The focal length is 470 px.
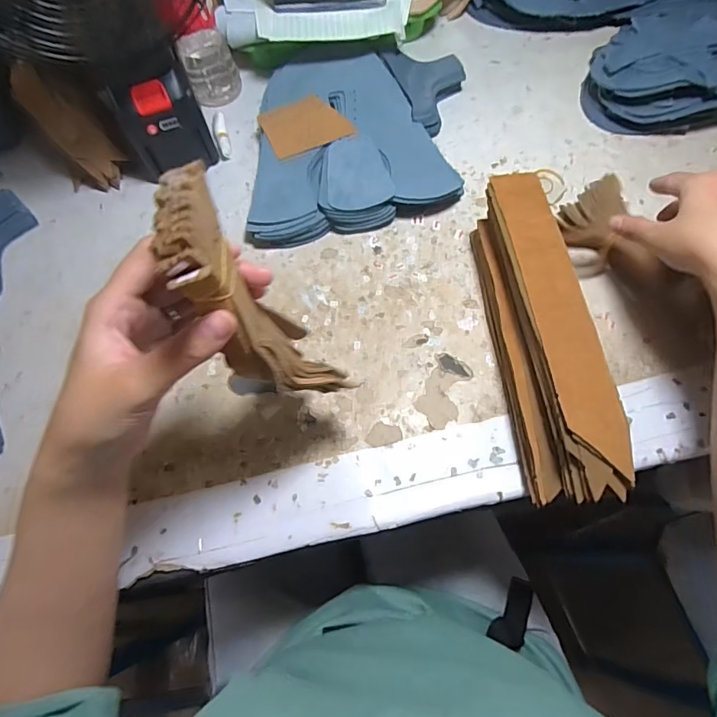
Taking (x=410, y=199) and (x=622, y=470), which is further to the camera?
(x=410, y=199)

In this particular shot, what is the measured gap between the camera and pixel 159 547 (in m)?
0.362

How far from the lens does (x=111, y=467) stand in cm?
25.3

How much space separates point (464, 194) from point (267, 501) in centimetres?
34.9

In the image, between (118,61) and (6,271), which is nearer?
(118,61)

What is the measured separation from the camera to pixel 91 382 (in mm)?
219

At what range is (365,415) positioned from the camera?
39.5 cm

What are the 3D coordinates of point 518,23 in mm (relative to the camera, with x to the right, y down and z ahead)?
(195, -407, 560)

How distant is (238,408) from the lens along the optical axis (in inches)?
15.85

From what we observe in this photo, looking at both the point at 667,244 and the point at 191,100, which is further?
the point at 191,100

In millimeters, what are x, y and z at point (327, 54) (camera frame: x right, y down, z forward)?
(-35, -349, 533)

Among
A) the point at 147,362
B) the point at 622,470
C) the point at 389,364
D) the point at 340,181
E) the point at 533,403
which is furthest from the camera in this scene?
the point at 340,181

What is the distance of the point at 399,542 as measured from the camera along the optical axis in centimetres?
54.6

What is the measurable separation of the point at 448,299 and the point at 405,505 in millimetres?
187

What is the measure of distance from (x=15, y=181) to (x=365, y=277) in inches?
16.00

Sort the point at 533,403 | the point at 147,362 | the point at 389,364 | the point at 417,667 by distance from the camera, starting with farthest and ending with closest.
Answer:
the point at 389,364 > the point at 533,403 > the point at 417,667 > the point at 147,362

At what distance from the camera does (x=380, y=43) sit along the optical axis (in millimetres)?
518

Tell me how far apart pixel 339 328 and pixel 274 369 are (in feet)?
0.572

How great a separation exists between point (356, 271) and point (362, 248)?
0.091 ft

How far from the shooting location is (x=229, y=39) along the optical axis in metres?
0.513

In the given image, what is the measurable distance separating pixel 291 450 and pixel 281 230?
0.210 meters

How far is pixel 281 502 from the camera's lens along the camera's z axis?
1.215 ft

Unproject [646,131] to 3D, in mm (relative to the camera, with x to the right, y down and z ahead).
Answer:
(297, -234, 477)
